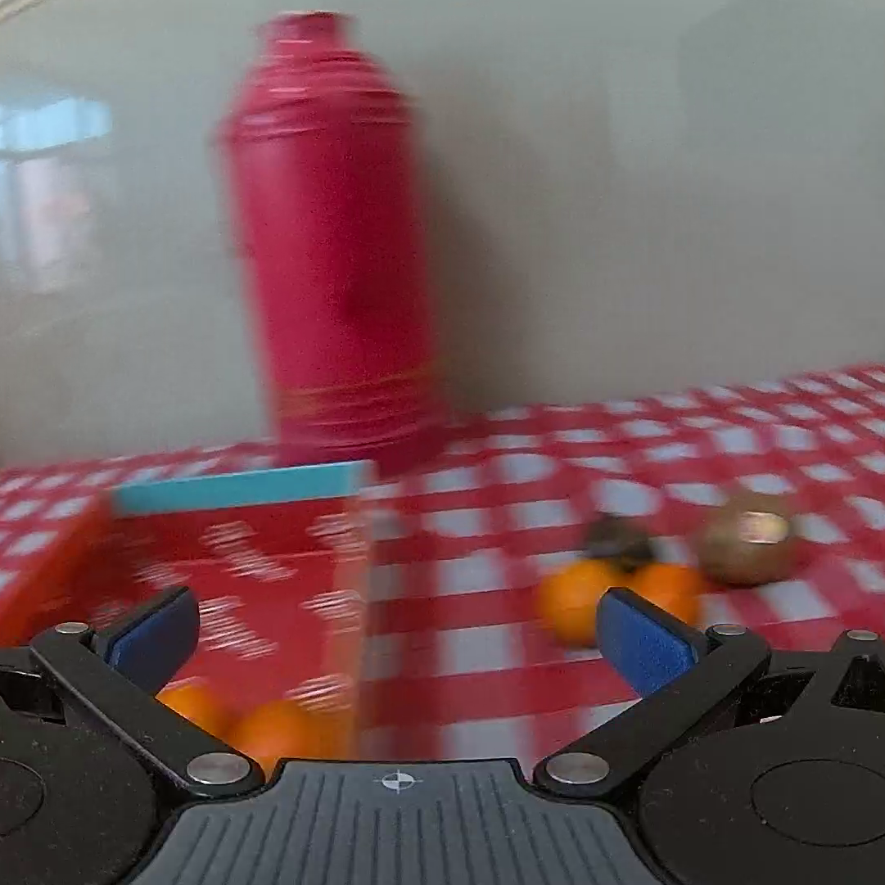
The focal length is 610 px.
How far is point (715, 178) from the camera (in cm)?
49.7
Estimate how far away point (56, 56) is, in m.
0.473
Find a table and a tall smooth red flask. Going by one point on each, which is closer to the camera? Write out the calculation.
Table: pixel (508, 677), depth ≈ 25.0 cm
Tall smooth red flask: pixel (332, 241), depth ≈ 38.7 cm
Compare the depths: 25.0 < 38.7
Closer to the camera: table
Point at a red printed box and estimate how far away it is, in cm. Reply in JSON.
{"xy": [266, 581], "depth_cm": 34.1}
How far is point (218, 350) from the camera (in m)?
0.578
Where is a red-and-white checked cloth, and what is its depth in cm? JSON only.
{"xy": [850, 615], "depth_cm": 23.1}
